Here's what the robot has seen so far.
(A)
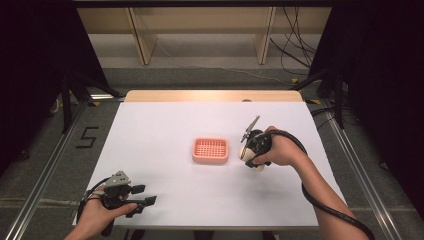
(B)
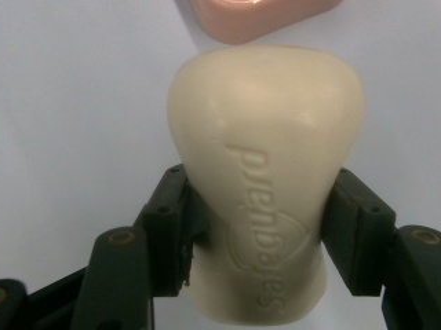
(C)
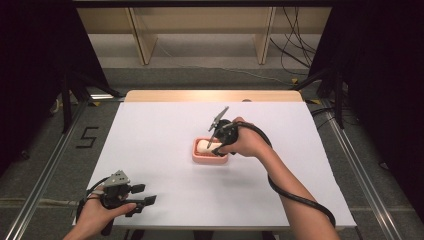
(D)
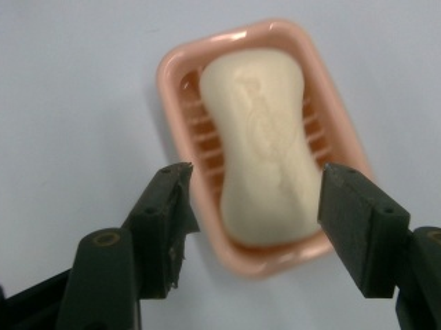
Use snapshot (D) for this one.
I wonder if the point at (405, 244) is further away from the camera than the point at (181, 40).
no
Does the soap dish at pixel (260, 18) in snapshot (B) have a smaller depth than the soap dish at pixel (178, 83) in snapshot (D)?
yes
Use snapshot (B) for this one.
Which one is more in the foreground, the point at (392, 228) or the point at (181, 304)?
the point at (392, 228)
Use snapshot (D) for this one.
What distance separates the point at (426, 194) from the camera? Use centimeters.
~17.1 centimeters
